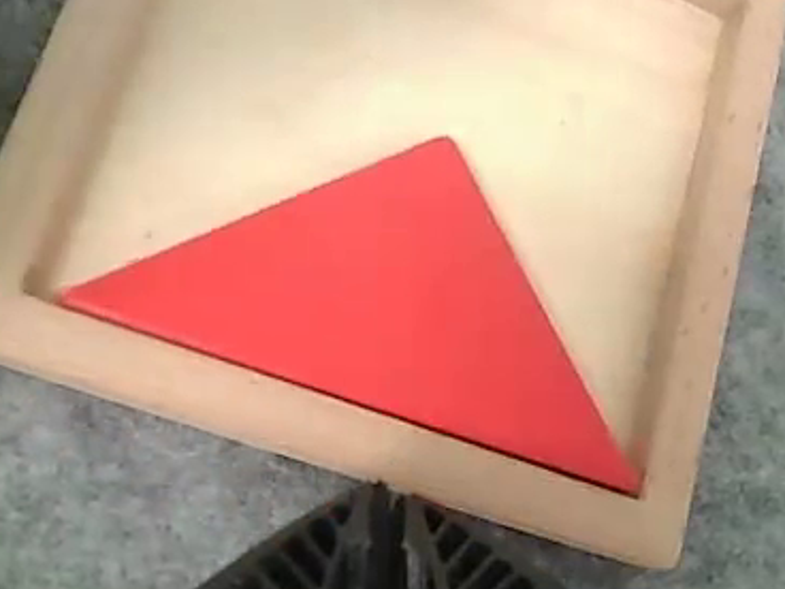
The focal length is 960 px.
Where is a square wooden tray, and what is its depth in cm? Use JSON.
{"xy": [286, 18], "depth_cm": 16.9}
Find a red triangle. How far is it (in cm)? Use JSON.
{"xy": [376, 291], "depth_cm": 16.0}
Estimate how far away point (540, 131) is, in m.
0.181
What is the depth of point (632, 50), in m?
0.191
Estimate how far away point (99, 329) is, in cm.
14.5
